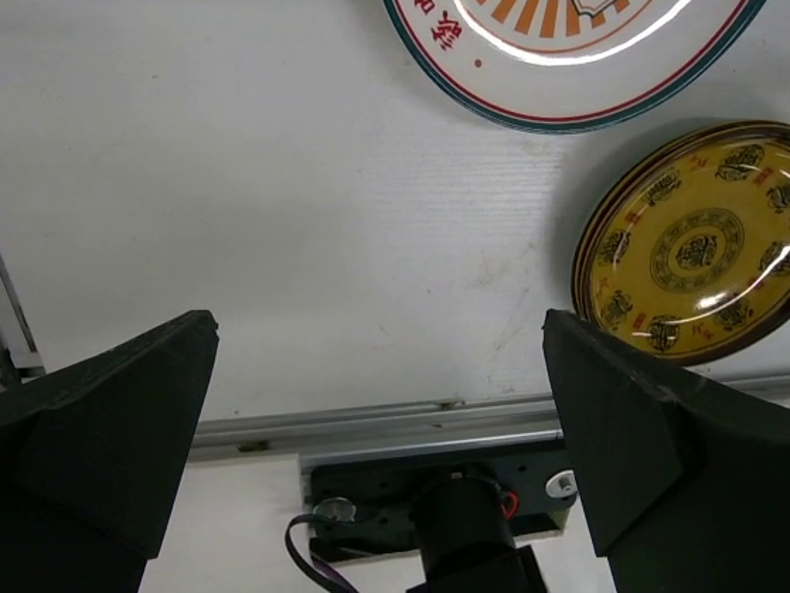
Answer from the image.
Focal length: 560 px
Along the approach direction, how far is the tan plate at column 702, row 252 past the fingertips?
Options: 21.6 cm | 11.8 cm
11.8 cm
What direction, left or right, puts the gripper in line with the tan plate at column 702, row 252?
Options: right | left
right
